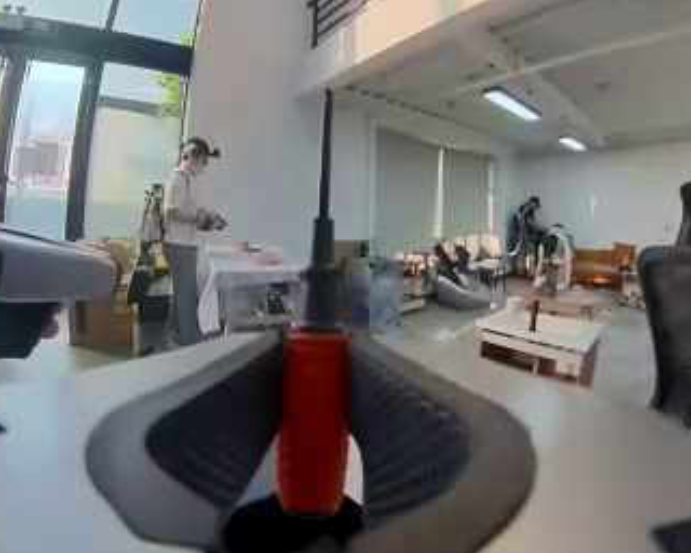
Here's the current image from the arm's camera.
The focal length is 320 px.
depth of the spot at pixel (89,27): 197.1 centimeters
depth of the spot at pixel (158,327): 277.8 centimeters
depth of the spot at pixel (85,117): 228.1 centimeters
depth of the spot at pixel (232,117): 294.4 centimeters
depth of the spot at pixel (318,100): 348.4 centimeters
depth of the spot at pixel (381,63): 240.7 centimeters
